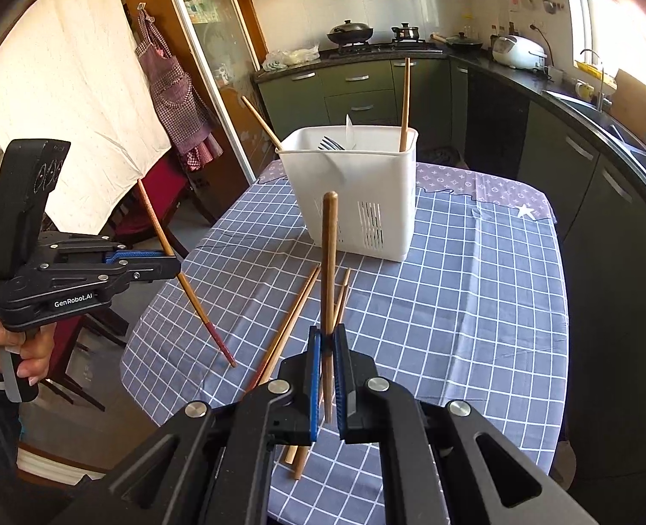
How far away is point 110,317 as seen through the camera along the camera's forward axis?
1.21 meters

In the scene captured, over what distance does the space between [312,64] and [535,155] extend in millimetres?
1342

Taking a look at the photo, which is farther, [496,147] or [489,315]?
[496,147]

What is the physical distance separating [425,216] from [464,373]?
0.23 m

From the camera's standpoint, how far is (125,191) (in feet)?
2.77

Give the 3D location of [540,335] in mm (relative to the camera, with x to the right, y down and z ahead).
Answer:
(250, 80, 217)

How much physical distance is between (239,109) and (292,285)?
1.36 metres

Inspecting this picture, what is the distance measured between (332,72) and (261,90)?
48.3 cm

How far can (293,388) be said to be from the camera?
7.8 centimetres

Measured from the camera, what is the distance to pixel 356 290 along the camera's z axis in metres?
0.32

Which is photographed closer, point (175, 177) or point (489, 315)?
point (489, 315)

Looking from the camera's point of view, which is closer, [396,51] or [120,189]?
[120,189]

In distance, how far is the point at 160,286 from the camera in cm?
149.5

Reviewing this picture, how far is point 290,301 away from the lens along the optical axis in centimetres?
32.9

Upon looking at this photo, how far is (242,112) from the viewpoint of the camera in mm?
1304

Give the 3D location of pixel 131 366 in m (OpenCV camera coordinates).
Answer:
(-0.303, 0.161, 0.310)

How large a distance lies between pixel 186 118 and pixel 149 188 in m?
0.39

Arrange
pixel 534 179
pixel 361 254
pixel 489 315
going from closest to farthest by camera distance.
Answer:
pixel 489 315 → pixel 361 254 → pixel 534 179

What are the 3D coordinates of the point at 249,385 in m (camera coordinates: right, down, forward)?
(-0.082, 0.137, 0.265)

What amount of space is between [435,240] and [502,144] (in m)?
1.06

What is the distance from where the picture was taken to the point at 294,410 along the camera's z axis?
0.235ft

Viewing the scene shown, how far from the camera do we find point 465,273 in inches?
11.56

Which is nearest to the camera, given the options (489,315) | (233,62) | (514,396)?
(514,396)
